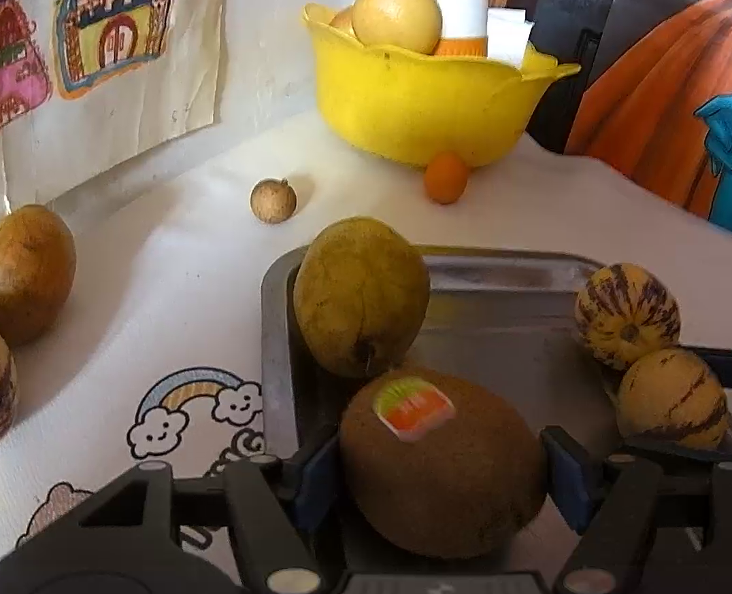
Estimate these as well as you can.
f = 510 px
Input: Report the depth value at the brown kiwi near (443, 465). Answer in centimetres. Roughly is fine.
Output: 12 cm
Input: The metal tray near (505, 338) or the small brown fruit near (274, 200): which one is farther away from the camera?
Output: the small brown fruit
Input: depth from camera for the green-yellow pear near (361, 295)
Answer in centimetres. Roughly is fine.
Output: 18 cm
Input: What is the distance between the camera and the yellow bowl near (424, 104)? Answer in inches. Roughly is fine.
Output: 12 in
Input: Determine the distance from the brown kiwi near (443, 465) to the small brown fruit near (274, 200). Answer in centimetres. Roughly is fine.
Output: 20 cm
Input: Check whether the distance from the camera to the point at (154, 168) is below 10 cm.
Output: no
